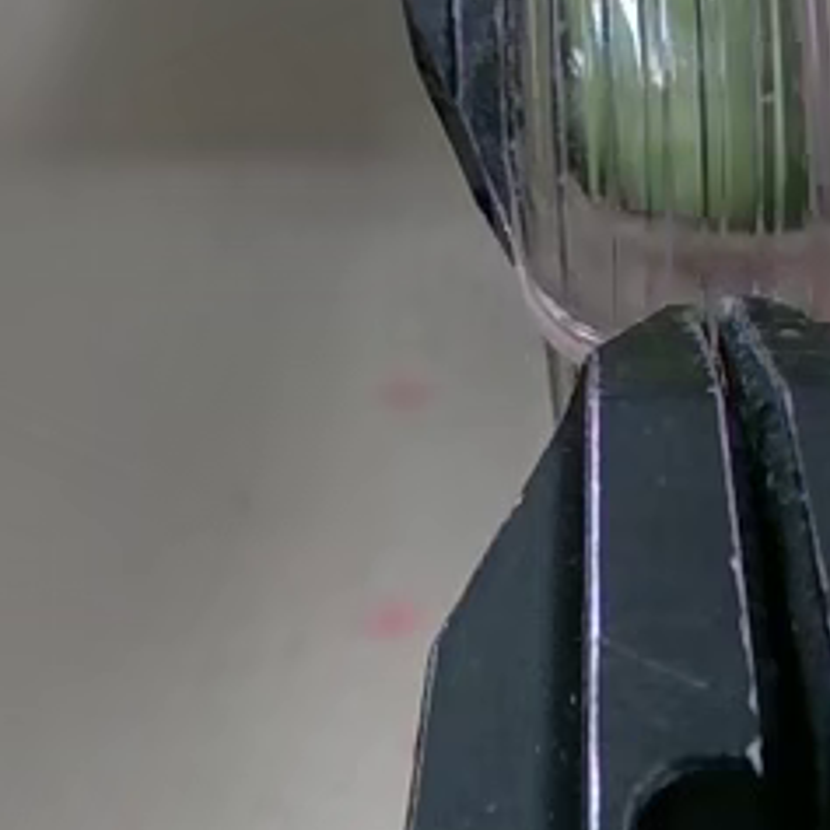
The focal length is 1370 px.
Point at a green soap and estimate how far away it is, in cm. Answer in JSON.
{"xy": [677, 54], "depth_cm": 12.2}
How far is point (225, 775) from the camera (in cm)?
16.3
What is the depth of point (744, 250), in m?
0.12
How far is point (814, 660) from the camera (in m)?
0.06
